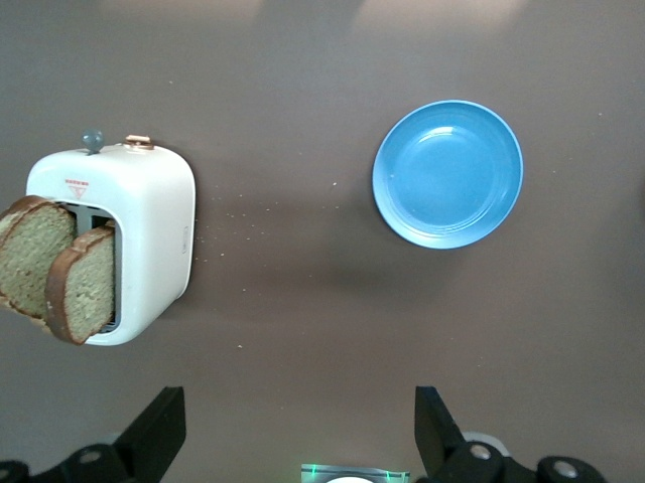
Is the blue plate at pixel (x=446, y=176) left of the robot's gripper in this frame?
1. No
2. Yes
1

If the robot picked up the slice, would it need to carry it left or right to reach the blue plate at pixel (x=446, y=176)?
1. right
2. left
1

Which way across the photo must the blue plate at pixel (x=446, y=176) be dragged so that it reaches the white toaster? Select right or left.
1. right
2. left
2

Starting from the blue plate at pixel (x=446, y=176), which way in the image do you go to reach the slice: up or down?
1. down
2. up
1

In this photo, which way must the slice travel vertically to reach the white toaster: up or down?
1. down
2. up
2

